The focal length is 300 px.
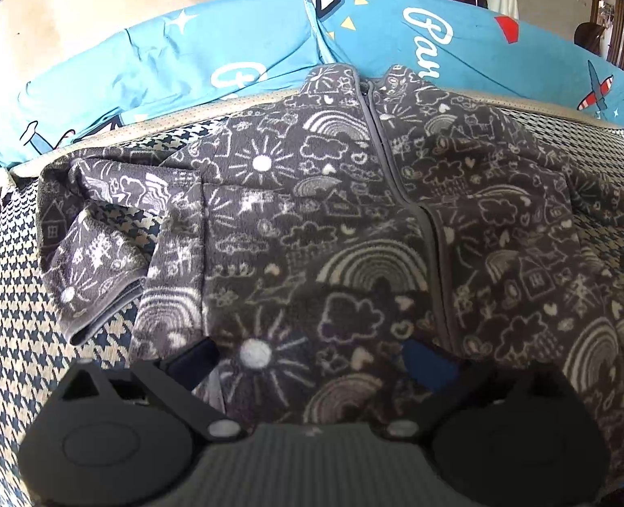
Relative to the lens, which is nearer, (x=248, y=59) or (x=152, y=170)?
(x=152, y=170)

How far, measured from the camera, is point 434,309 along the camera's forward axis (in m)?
0.167

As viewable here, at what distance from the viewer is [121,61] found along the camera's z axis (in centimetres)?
31.6

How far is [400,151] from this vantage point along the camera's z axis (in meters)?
0.266

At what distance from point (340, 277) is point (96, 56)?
497mm

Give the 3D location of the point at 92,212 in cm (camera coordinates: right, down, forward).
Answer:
(-22.4, -4.5, 24.7)

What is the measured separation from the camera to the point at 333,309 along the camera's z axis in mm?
164

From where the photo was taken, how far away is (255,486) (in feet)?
0.134

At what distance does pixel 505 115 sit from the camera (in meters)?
0.262

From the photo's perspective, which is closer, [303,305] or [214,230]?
[303,305]

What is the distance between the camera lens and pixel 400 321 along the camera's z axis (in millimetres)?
163

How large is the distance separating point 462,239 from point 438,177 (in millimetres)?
99

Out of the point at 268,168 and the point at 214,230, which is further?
the point at 268,168

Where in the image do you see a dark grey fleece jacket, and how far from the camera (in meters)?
(347,216), 0.223 meters

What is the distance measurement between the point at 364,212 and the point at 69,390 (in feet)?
0.702

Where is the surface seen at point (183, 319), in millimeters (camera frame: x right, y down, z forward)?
(-76, 38, 162)

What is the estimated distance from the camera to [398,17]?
0.331 metres

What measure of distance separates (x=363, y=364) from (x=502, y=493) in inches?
4.64
